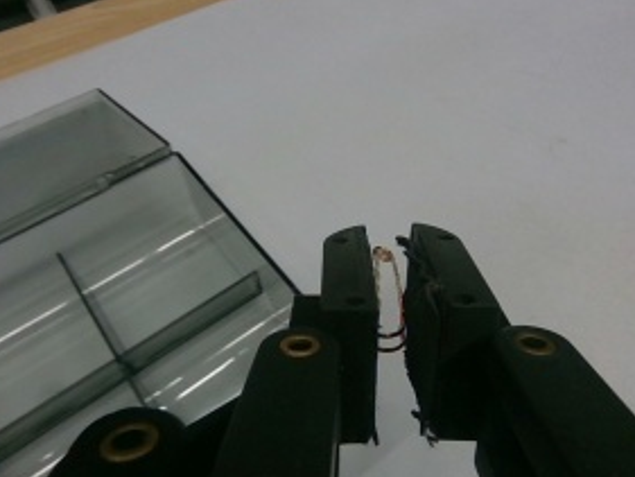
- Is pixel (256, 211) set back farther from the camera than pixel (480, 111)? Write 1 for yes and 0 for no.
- 0
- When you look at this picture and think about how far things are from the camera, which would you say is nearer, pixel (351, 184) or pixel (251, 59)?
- pixel (351, 184)
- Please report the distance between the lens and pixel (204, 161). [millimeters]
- 273 millimeters
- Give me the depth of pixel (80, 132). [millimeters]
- 289 millimeters
